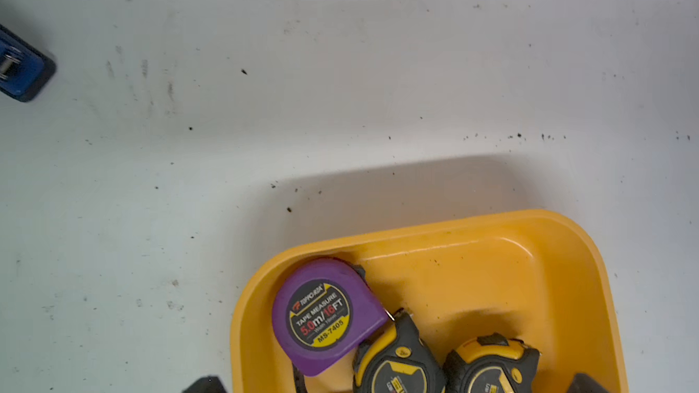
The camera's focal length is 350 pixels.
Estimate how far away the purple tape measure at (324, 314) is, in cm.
23.1
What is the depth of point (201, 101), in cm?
28.2
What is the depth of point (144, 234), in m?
0.266
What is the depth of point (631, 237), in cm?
31.4
